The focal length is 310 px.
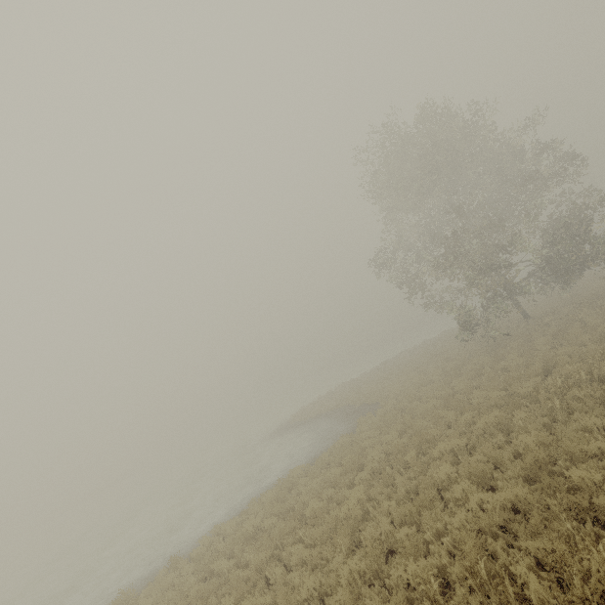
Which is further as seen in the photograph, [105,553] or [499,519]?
[105,553]

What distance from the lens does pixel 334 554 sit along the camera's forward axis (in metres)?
7.91

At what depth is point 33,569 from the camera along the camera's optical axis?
24.7 m

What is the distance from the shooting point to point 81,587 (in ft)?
51.8

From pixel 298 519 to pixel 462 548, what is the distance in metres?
6.07

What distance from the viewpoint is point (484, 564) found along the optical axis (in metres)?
5.79

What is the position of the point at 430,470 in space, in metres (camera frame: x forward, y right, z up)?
(9.80, 3.97, -5.23)

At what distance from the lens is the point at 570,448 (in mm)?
7377

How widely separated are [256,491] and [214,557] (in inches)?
255

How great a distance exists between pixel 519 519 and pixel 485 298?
1707 cm

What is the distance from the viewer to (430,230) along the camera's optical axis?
25.3 meters

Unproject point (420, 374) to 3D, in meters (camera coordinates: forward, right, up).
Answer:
(22.28, 8.36, -5.14)

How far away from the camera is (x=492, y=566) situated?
5683 mm

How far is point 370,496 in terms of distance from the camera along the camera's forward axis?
10098 millimetres

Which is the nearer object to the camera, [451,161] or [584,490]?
[584,490]

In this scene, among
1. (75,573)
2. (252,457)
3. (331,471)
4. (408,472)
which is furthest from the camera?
(252,457)

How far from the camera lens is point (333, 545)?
870 centimetres

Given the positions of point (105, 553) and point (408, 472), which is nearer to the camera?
point (408, 472)

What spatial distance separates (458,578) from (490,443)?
458cm

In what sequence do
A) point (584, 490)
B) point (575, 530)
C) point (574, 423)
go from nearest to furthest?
point (575, 530) → point (584, 490) → point (574, 423)

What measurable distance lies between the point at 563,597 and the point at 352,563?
4.33 m
